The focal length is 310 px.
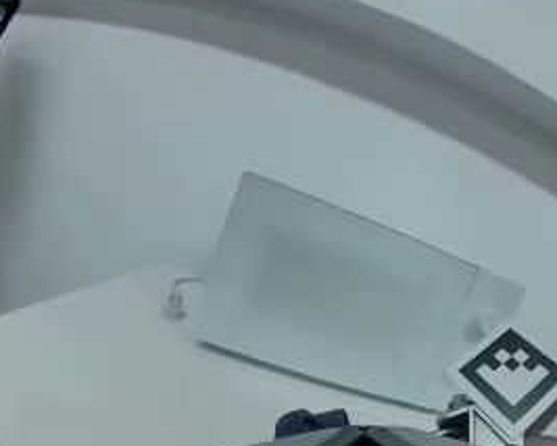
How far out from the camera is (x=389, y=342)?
413mm

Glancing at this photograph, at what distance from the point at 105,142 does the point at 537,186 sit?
1327mm

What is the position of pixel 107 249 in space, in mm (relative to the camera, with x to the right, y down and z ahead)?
(-547, 70, 993)

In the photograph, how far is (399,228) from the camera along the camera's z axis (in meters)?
0.81

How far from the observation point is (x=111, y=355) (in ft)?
1.22

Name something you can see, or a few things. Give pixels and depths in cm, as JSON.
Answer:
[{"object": "microwave", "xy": [341, 288], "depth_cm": 41.9}]

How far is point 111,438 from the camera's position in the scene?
9.67 inches

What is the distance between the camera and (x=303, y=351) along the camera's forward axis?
42.8 cm

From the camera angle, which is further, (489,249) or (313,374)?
(489,249)

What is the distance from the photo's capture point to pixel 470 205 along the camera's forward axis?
0.78 metres

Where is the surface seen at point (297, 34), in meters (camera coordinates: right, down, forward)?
(0.033, -0.548, 0.875)

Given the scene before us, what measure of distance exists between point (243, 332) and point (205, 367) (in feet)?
0.23

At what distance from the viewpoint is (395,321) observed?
0.41m

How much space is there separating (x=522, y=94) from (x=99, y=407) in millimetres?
1025

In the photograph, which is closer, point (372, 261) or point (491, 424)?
point (491, 424)

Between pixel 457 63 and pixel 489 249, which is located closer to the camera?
pixel 457 63

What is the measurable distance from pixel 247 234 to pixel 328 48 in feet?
2.26

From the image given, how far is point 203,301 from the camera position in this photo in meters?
0.44
